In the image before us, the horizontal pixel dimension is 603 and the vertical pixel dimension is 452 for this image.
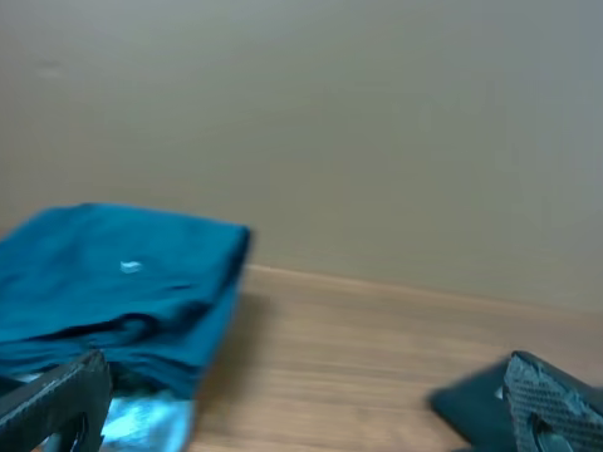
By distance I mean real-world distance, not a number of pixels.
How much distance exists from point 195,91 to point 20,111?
0.251 m

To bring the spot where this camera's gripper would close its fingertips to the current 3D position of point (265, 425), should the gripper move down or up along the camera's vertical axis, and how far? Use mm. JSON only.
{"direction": "down", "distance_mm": 137}

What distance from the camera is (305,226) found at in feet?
2.038

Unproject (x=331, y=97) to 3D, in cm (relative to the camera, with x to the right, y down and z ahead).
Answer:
(4.0, -17.3, 54.7)

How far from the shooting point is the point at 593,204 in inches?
23.04

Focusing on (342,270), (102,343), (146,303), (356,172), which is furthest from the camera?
(342,270)

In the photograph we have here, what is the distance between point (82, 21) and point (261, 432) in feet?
1.738

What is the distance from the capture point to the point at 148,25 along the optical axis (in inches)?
20.45

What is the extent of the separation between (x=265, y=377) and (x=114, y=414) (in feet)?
0.493

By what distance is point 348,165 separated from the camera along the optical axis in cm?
58.1

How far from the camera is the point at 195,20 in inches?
20.25

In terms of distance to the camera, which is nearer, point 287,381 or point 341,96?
point 287,381

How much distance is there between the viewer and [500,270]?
24.98 inches

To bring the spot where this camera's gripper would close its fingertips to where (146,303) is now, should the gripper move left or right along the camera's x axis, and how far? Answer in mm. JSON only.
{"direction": "left", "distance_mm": 127}

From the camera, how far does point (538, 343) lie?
1.777 feet

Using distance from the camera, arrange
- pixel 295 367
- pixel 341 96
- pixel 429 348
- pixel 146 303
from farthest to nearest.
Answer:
1. pixel 341 96
2. pixel 429 348
3. pixel 295 367
4. pixel 146 303

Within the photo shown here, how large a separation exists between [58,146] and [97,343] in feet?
1.304

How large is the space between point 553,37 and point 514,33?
5.0 centimetres

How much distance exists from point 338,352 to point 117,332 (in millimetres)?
242

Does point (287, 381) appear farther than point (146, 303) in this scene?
Yes

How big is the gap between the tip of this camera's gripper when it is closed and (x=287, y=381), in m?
0.333

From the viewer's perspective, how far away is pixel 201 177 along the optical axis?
59.9 centimetres

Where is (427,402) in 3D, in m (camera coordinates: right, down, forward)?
(0.127, 0.177, 0.403)

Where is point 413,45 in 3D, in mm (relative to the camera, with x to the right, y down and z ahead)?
(144, -230, 515)

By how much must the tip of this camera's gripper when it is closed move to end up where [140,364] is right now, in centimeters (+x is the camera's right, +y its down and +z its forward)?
(-12.1, 6.9, 20.8)

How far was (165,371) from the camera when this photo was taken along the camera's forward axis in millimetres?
306

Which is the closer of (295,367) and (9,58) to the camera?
(295,367)
